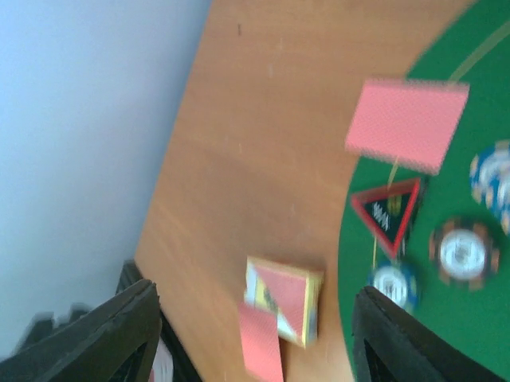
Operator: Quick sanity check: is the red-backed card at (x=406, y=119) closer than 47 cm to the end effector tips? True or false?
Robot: true
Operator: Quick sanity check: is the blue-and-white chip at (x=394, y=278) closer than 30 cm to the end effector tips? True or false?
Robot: true
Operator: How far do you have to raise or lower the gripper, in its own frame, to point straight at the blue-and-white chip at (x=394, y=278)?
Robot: down: 9.0 cm
